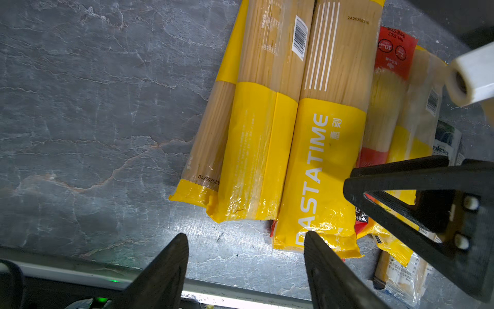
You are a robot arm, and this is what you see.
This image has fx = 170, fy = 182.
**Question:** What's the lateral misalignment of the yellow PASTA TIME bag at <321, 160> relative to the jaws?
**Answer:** Right by 79 millimetres

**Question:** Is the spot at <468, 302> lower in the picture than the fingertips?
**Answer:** Yes

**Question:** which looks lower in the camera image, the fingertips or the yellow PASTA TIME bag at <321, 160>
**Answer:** The fingertips

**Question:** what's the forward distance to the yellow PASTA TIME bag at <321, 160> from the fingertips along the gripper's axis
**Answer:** 95 millimetres

